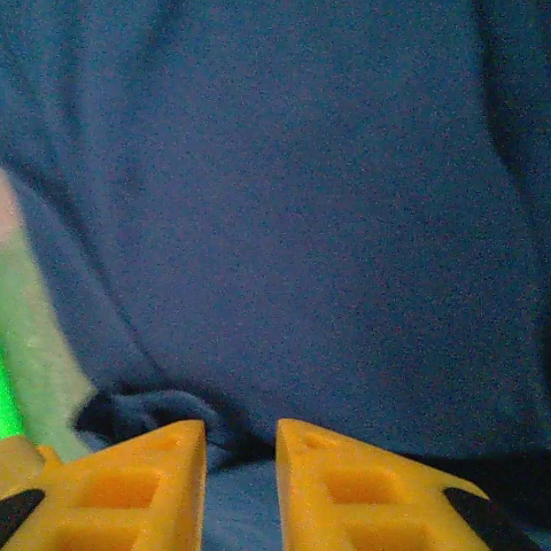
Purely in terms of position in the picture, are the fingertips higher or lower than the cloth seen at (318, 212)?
lower

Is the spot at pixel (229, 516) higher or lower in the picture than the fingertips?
lower

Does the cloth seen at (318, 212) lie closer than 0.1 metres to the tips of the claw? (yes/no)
yes

